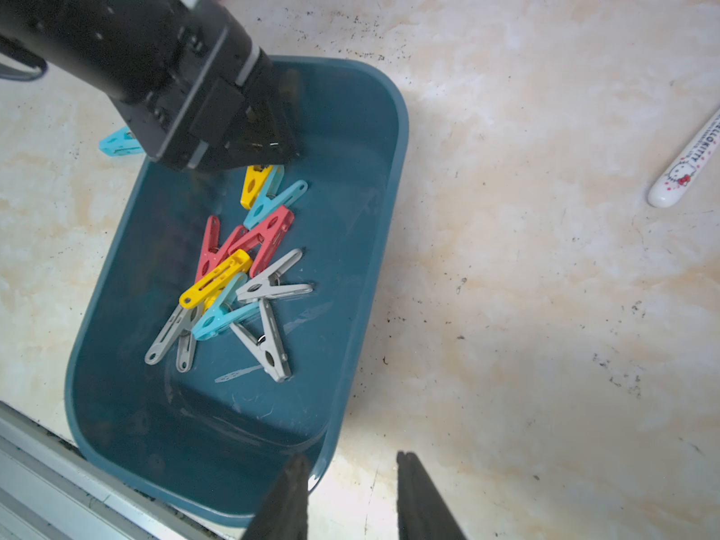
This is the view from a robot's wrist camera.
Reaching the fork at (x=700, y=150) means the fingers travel 207 mm right, 72 mm up and 136 mm forward.
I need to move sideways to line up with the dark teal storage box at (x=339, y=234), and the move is 14 mm left.
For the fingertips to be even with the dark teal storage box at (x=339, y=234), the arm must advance 155 mm.
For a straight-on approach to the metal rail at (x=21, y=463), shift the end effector 261 mm left and 135 mm down.
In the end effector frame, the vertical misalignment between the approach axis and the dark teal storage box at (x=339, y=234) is 15 mm up.
